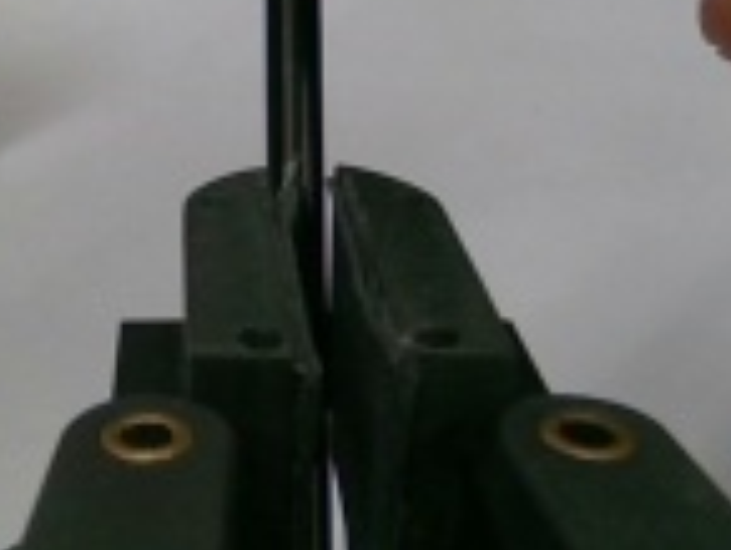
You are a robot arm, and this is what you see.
In camera coordinates, pixel (x=73, y=78) has a depth of 32.0 centimeters.
The depth of pixel (x=400, y=254) is 8.5 centimeters.
Between pixel (x=425, y=169) and pixel (x=415, y=300), the lens is nearest to pixel (x=415, y=300).
Of pixel (x=108, y=249) and pixel (x=607, y=158), the more remote from the camera is pixel (x=607, y=158).
Pixel (x=678, y=224) sits 31.3 centimeters from the camera.
The distance of pixel (x=607, y=158) from pixel (x=73, y=78) is about 15.9 centimeters.
Pixel (x=108, y=249) and pixel (x=425, y=169) are 9.4 centimeters apart.
